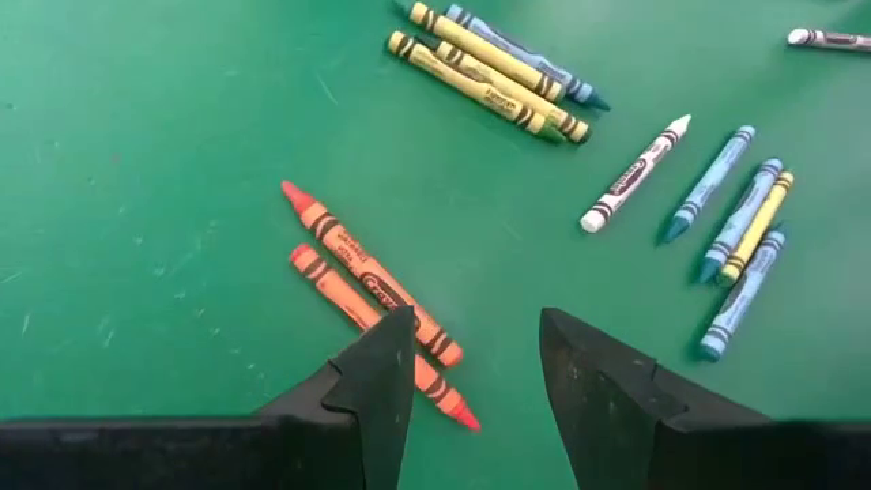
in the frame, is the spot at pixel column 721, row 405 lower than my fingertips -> yes
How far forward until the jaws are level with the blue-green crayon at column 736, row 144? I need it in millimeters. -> 134
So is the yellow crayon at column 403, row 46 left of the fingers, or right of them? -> left
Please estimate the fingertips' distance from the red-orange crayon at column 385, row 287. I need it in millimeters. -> 60
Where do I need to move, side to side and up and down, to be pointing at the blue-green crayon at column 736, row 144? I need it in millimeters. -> right 143, then up 29
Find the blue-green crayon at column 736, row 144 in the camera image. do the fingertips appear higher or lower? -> lower
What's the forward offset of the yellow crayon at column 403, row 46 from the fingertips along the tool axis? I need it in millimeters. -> 113
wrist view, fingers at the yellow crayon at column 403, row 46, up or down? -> up
